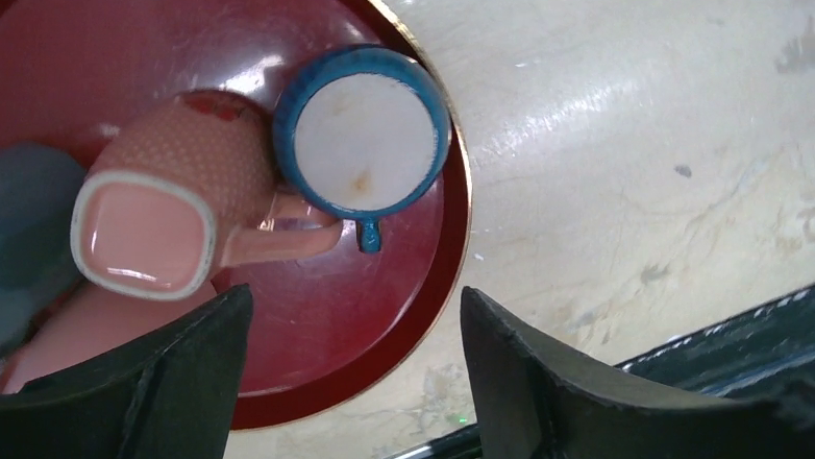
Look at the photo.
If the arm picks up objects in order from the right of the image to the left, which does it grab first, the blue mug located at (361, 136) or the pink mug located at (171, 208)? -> the blue mug
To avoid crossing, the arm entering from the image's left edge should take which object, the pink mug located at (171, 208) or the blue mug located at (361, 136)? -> the pink mug
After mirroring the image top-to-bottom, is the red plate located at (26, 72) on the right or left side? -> left
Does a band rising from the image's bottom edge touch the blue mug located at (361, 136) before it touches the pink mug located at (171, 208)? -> no
